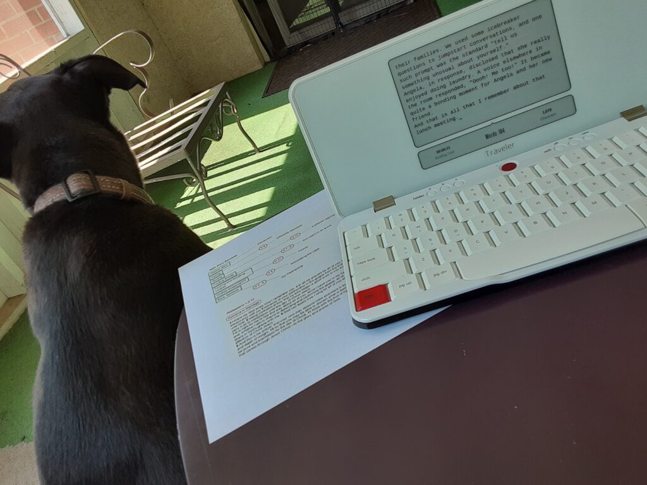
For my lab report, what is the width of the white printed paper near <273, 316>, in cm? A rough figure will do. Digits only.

20

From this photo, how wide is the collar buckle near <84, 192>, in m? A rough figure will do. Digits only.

0.03

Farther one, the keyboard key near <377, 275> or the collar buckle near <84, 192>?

collar buckle

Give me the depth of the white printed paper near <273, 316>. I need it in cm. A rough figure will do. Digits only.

49

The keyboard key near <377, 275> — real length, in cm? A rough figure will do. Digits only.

4

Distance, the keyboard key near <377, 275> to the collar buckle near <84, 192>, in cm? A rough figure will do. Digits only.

46

